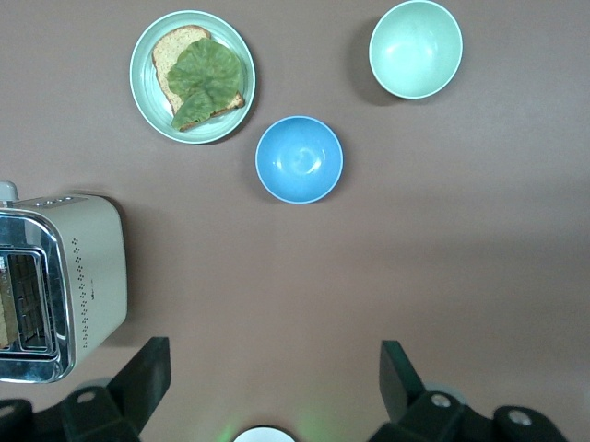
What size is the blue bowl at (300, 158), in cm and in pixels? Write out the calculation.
Actual size ~ 13.4 cm
Opposite edges: (299, 116), (299, 203)
Size in pixels = 203 - 116 = 87 px
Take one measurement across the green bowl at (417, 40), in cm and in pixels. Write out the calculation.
Actual size ~ 13.6 cm
Opposite edges: (369, 49), (462, 49)
Size in pixels = 462 - 369 = 93 px
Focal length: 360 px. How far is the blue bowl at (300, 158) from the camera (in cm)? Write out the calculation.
Depth = focal length * actual size / size in pixels = 360 * 13.4 / 87 = 55.4 cm
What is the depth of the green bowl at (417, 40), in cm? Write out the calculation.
Depth = focal length * actual size / size in pixels = 360 * 13.6 / 93 = 52.6 cm
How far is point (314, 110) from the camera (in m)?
0.590
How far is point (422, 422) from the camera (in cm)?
9.4
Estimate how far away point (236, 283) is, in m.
0.653
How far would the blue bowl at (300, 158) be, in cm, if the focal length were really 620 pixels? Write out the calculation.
Depth = focal length * actual size / size in pixels = 620 * 13.4 / 87 = 95.5 cm
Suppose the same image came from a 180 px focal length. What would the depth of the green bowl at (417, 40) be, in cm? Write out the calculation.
Depth = focal length * actual size / size in pixels = 180 * 13.6 / 93 = 26.3 cm
